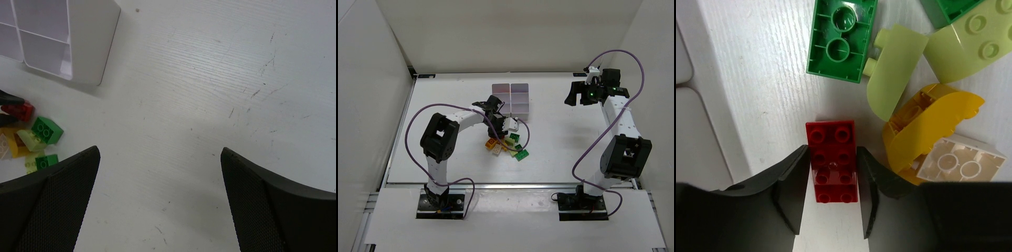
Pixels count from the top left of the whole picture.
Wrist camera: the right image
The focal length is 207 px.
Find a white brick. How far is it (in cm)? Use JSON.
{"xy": [957, 167], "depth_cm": 13.2}
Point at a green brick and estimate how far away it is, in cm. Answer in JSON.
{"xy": [841, 40], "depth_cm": 11.0}
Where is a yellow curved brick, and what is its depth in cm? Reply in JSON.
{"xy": [928, 126], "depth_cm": 11.5}
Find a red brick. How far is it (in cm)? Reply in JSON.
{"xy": [832, 133], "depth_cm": 13.9}
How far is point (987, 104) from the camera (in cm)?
13.8
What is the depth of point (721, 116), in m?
0.156
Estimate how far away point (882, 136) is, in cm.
14.3
